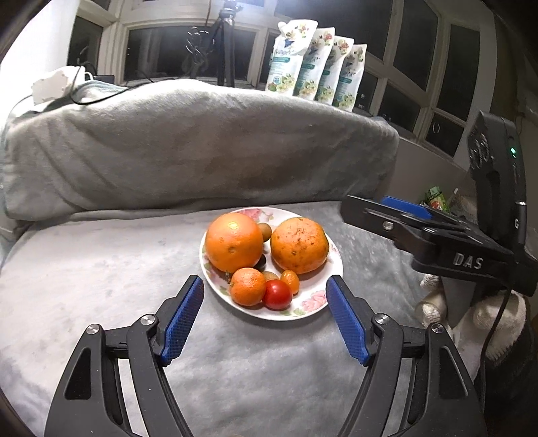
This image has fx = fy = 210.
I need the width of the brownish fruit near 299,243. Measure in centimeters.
Approx. 7.0 centimeters
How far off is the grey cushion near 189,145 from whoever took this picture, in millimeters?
Approx. 253 millimeters
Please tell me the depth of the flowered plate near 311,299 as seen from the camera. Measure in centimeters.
Approx. 21.6 centimeters
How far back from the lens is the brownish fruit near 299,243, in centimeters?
Approx. 23.4 centimeters
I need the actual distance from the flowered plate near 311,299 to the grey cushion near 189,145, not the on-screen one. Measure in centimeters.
Approx. 24.8 centimeters
